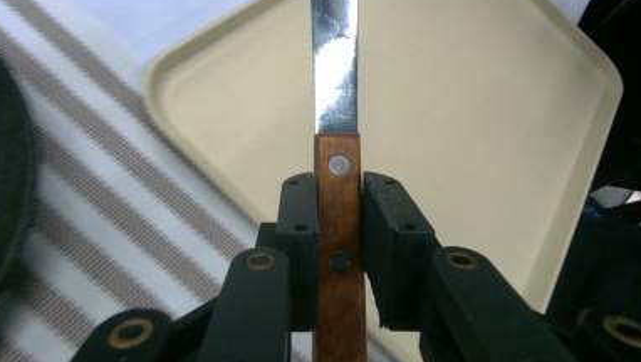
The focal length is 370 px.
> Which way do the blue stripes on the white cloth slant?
The stripes are brownish, not blue; they slant down to the right.
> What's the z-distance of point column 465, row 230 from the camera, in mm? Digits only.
247
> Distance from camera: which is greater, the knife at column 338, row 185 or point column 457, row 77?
point column 457, row 77
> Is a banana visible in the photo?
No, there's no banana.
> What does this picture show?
A dark gripper holds a metal utensil by its brown wooden handle above a cream tray, with a striped cloth on the left.
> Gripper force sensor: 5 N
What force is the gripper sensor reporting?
The gripper sensor reports a force of 5 N.
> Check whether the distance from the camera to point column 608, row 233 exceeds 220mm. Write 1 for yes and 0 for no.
1
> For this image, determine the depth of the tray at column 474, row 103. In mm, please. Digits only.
296
